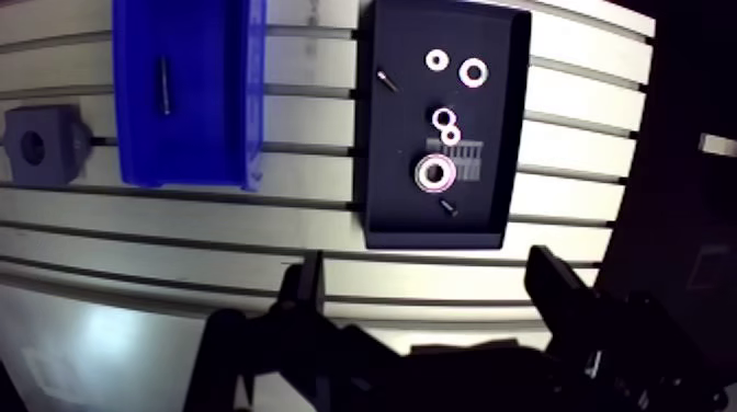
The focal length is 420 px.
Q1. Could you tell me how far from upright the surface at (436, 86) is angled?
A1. approx. 89°

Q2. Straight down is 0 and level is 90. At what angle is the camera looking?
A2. approx. 23°

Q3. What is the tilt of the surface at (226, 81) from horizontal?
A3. approx. 1°

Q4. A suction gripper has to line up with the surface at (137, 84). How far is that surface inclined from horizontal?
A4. approx. 86°

